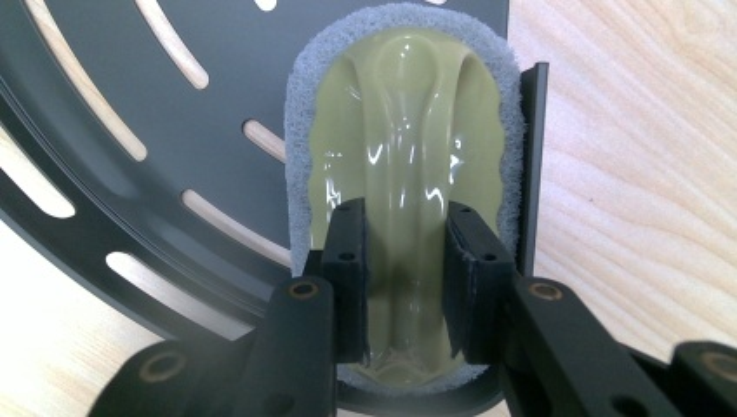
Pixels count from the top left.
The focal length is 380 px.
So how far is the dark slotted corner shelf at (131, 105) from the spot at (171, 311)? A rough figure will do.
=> 0.09 metres
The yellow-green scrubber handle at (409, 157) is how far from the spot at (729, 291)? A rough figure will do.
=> 0.17 metres
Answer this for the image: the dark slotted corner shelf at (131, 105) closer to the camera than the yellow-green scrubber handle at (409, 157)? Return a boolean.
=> False
